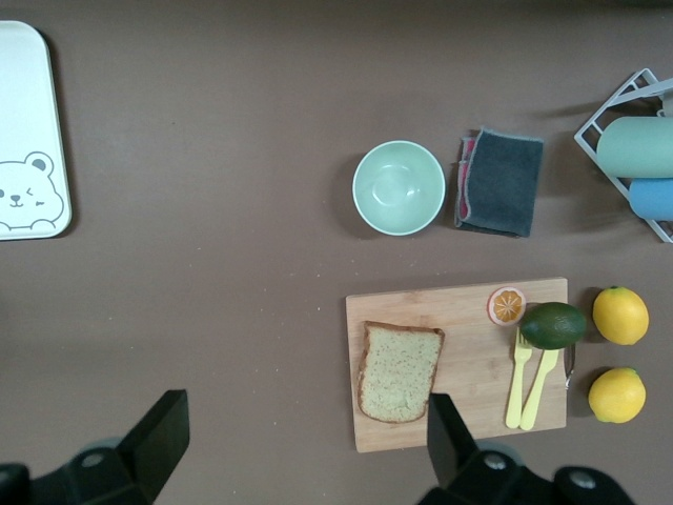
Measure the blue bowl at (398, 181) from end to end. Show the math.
Real span ≈ 12.1 cm
Opposite edges: (384, 143), (413, 232)
Apparent span = sqrt((413 - 384)^2 + (232 - 143)^2) = 94 px
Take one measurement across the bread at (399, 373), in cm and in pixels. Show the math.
Real span ≈ 10.6 cm
Opposite edges: (359, 369), (433, 378)
Apparent span = sqrt((433 - 359)^2 + (378 - 369)^2) = 75 px
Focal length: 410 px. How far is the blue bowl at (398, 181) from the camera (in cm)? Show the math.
Distance = focal length * real span / apparent span = 410 * 12.1 / 94 = 52.8 cm
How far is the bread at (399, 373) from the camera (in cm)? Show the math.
Distance = focal length * real span / apparent span = 410 * 10.6 / 75 = 57.9 cm
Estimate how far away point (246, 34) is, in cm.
53.3
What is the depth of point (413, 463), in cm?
62.6
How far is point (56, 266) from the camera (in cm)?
54.9
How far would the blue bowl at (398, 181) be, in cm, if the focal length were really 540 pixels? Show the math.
Distance = focal length * real span / apparent span = 540 * 12.1 / 94 = 69.5 cm
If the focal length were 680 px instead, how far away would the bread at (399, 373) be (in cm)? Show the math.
Distance = focal length * real span / apparent span = 680 * 10.6 / 75 = 96.1 cm
